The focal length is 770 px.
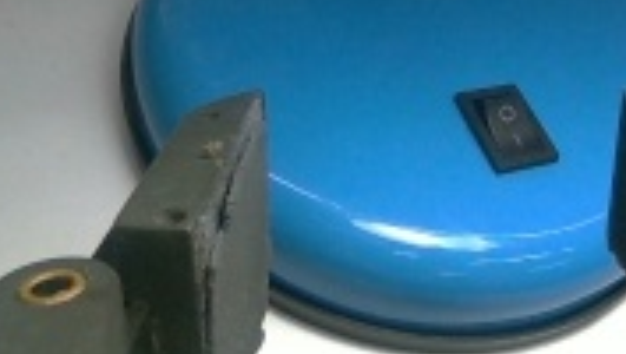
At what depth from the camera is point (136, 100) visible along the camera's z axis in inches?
6.67

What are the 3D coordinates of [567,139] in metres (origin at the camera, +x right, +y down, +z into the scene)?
(0.054, -0.008, 0.159)

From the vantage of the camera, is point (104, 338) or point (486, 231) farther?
point (486, 231)

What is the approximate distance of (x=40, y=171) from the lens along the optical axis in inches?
6.54

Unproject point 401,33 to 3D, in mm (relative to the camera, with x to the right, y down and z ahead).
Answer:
(20, -32, 171)

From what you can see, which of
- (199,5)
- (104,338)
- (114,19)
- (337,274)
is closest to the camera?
(104,338)

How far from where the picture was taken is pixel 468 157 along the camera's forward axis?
154 millimetres

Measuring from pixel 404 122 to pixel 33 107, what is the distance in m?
0.083

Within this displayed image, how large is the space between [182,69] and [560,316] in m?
0.093

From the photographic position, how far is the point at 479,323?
0.150m

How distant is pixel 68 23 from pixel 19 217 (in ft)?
0.185

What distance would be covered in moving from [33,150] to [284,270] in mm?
62

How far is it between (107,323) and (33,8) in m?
0.147

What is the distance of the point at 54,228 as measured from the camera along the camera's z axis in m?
0.159

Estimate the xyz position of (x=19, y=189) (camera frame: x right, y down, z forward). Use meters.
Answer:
(-0.060, 0.002, 0.163)

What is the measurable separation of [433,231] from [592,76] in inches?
2.32

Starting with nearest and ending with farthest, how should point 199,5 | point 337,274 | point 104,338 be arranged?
point 104,338
point 337,274
point 199,5

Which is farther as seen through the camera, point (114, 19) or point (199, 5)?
point (114, 19)

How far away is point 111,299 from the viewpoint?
0.068m

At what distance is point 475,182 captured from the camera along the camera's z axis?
15.1cm

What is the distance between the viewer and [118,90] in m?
0.181

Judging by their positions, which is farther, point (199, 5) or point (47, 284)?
point (199, 5)

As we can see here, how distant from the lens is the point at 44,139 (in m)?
0.170
